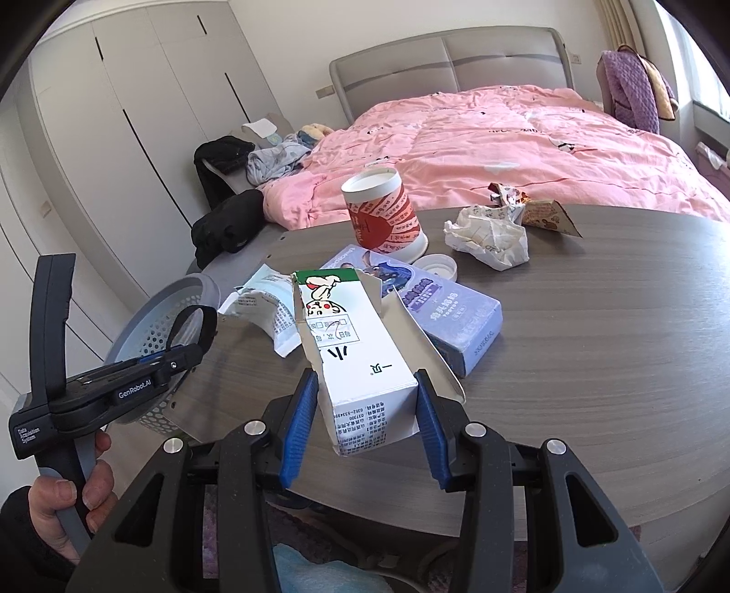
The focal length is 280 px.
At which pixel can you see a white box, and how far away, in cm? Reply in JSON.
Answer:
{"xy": [361, 361], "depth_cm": 11.2}

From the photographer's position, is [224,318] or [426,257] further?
[224,318]

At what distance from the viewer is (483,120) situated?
0.891 metres

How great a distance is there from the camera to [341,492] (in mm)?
136

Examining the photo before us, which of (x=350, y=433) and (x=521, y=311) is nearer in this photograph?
(x=350, y=433)

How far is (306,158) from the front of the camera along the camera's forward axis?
49.97 inches

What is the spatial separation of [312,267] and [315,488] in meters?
0.230

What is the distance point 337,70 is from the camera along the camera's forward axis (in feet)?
5.382

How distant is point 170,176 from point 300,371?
68.77 inches

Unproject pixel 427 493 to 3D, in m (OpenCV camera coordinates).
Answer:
(0.033, 0.100, 0.122)

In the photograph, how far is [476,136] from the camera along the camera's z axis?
0.726m

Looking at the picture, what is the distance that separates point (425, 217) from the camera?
30.6 cm

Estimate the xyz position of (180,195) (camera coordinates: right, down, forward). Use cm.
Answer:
(-113.3, -67.4, 134.2)

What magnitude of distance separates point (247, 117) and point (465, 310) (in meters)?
2.469

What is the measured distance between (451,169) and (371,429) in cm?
61.0

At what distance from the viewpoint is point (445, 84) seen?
149.7 cm

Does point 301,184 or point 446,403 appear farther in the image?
point 301,184

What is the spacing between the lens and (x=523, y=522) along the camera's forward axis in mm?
92
